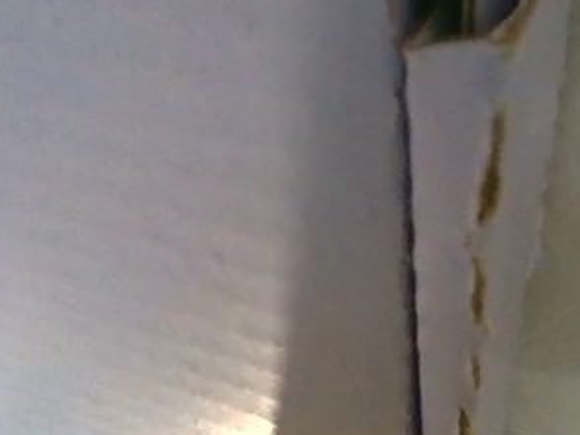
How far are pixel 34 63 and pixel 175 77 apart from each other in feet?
0.049

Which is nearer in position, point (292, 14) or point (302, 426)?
point (292, 14)

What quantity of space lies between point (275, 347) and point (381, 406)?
0.50 inches

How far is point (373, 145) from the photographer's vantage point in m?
0.061

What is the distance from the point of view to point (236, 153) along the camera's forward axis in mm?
68

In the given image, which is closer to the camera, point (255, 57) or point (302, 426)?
point (255, 57)

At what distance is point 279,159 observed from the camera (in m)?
0.066

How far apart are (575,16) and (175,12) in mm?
36

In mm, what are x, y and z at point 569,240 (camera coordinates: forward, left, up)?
(85, -32, -3)

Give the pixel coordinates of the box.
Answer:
(46, 193)

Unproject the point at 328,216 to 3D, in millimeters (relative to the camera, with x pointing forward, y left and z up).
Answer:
(67, -3, 0)

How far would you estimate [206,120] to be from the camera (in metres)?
0.067

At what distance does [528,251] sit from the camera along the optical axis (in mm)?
84

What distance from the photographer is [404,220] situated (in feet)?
0.210

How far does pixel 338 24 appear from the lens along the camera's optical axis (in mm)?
56

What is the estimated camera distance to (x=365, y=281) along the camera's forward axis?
0.069 m
